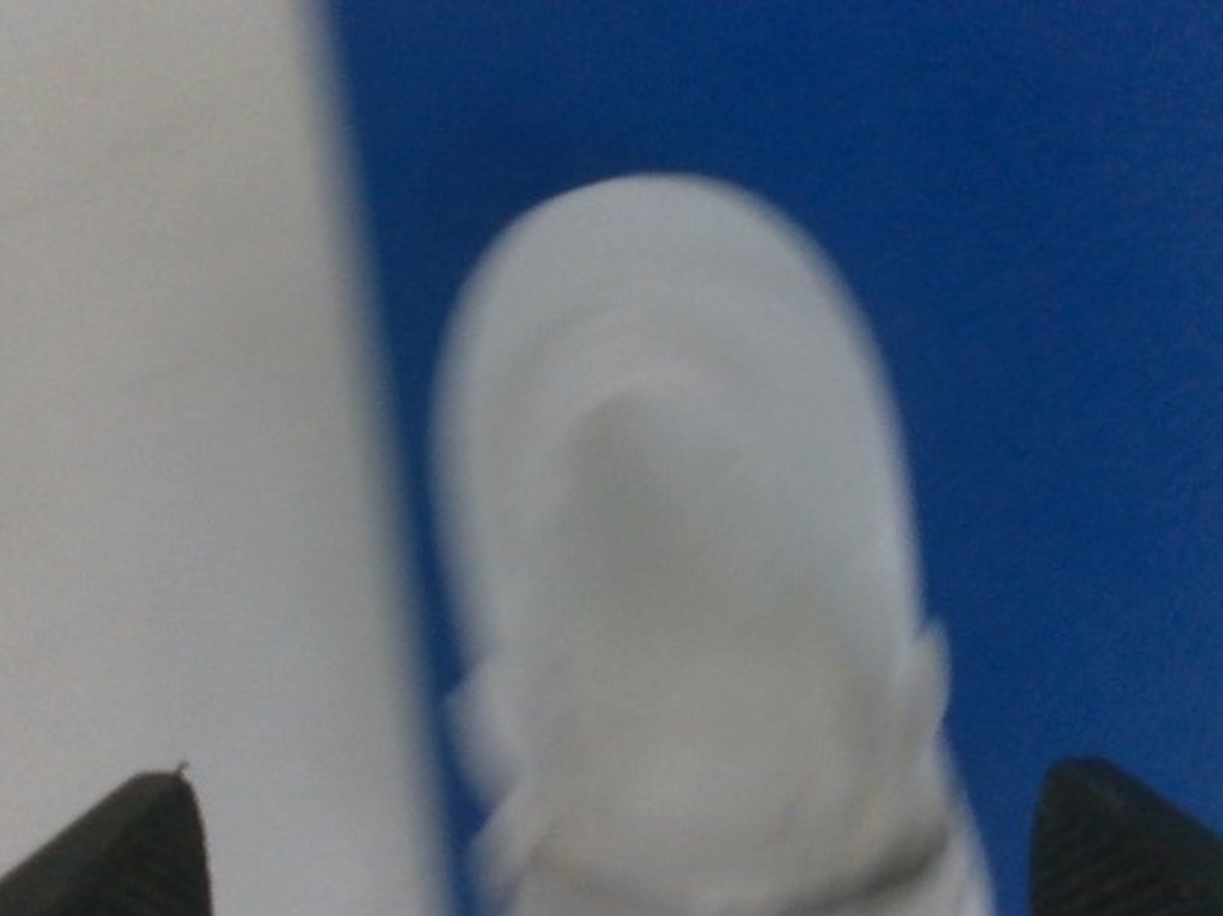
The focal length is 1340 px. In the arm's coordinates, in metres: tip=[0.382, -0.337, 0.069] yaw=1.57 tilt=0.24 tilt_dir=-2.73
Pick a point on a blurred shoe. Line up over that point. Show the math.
Blurred shoe: pixel (694, 596)
Where the gripper would land: (649, 728)
Gap right in the image ≈ 0.006 m
Gap up in the image ≈ 0.015 m
Image right, in the arm's axes = (cos(yaw), sin(yaw)) = (cos(1.57), sin(1.57)) = (0.001, 1.000)
Image up, in the arm's axes = (-sin(yaw), cos(yaw)) = (-1.000, 0.001)
Move = gap right × image right + gap up × image up = 0.006 × (0.001, 1.000) + 0.015 × (-1.000, 0.001) = (-0.015, 0.006) m
New position = tip + move = (0.382, -0.337) + (-0.015, 0.006) = (0.367, -0.331) m
Length of the move = √((-0.015)² + 0.006²) = 0.016 m
Lined up before moving (within 0.02 m)? 0.016 < 0.02, so yes
